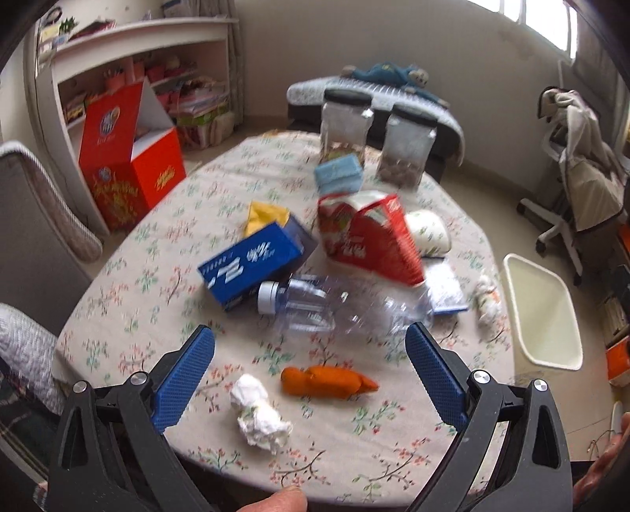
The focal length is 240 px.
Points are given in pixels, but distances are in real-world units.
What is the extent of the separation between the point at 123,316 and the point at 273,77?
138.6 cm

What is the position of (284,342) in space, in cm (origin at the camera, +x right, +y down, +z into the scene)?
(-2.8, 8.5, 24.6)

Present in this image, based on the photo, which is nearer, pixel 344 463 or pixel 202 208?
pixel 344 463

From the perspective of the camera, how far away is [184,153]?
3.881 ft

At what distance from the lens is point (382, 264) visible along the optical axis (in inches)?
8.32

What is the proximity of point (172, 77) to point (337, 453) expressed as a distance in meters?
1.54

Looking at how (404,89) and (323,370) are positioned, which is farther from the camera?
(404,89)

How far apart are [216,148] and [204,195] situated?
91.6 cm

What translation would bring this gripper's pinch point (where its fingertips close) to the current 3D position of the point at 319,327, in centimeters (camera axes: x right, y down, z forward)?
(0.9, 2.7, 9.3)

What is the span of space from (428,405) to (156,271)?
0.39 metres

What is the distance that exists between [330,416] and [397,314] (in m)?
0.12

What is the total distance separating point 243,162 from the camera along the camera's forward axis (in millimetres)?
541

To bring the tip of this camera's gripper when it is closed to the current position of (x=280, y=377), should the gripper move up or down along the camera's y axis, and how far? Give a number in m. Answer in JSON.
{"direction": "down", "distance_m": 0.080}

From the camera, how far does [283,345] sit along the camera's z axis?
9.58 inches

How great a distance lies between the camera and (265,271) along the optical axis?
0.799 feet

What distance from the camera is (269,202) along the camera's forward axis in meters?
0.42

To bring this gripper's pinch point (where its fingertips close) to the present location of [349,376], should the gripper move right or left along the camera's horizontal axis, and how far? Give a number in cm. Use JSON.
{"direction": "right", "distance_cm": 3.5}

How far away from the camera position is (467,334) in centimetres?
23.9

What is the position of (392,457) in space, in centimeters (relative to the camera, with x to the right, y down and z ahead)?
(7.5, 17.9, 15.8)

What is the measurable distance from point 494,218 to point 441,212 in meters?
0.71

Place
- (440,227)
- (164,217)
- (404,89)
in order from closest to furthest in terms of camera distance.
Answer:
(440,227) < (164,217) < (404,89)

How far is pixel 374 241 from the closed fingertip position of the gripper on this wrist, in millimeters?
105

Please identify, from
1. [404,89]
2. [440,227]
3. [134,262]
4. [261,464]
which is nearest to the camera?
[261,464]

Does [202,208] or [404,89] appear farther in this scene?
[404,89]

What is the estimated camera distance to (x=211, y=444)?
0.17 m

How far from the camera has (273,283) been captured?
242mm

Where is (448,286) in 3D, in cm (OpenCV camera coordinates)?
(17.2, 3.2, 26.7)
